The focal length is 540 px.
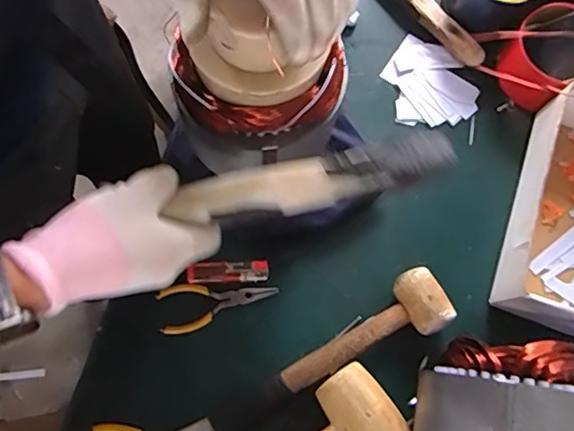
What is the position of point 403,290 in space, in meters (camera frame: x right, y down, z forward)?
(0.118, 0.075, 0.541)

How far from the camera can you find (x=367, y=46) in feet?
2.142

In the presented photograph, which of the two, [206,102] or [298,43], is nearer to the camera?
[298,43]

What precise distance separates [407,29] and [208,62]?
1.155 ft

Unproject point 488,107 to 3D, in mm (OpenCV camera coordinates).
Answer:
(240, -129, 641)

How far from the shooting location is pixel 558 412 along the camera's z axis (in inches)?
15.75

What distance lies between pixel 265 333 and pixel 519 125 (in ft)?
1.252

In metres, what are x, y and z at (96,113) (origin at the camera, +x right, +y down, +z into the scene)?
(-0.216, -0.116, 0.607)

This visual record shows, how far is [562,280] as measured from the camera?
0.587 meters

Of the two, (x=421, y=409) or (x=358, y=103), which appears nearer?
(x=421, y=409)

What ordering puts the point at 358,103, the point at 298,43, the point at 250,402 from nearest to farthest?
the point at 298,43
the point at 250,402
the point at 358,103

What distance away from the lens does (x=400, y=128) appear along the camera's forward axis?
2.053 feet

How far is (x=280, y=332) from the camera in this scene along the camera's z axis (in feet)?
1.848

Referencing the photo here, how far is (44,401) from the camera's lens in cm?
125.3

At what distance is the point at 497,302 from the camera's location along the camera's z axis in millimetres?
564

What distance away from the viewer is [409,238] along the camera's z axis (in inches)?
23.35

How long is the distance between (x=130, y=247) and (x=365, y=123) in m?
0.342

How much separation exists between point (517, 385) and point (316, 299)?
22.1cm

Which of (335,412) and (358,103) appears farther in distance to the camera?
(358,103)

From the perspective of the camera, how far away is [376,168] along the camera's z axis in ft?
1.346

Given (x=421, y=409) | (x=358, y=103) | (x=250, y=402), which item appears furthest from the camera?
(x=358, y=103)

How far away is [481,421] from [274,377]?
0.197 m

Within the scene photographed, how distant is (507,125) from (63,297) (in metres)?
0.521
